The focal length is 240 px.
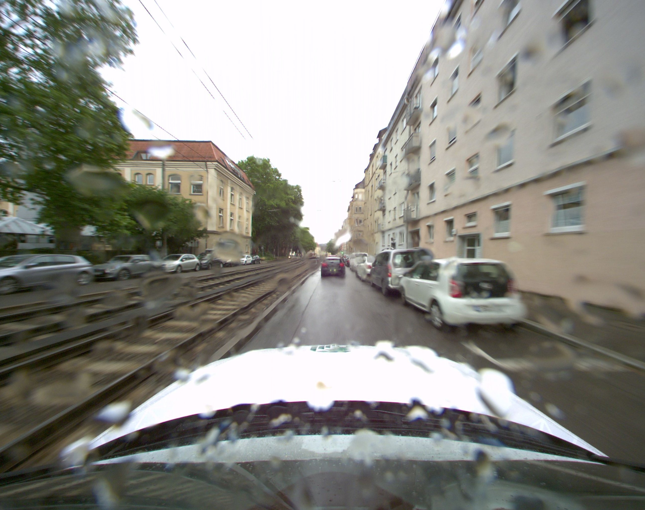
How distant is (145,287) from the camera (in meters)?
10.1

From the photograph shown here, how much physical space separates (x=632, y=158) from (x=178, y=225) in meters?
25.3

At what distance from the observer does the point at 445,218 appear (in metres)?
14.4

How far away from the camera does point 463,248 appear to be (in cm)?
1278

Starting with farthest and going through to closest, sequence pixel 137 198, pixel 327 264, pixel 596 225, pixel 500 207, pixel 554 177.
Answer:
pixel 137 198 → pixel 327 264 → pixel 500 207 → pixel 554 177 → pixel 596 225

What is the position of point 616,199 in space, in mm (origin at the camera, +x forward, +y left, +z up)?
(5783, -6944, 1289)

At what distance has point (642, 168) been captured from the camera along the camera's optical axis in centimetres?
531

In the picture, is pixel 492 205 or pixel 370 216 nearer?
pixel 492 205

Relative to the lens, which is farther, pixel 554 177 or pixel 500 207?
pixel 500 207

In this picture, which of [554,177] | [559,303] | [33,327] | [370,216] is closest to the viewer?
[33,327]

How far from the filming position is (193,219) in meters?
22.9

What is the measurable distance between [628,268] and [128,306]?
12.3 metres

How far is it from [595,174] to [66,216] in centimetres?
2319

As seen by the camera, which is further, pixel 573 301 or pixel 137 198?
pixel 137 198

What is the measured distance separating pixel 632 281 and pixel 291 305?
27.0 ft

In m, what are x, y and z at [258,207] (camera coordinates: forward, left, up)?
(59.65, 16.83, 11.28)

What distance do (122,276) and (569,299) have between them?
64.3 feet

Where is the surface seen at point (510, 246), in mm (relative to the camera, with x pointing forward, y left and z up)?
(9163, -6961, 270)

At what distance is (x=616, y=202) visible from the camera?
19.0 ft

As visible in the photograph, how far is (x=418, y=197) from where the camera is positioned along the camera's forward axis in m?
19.2

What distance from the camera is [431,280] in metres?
5.38

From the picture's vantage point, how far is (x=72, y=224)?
16408mm

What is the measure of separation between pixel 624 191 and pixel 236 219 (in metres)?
42.4
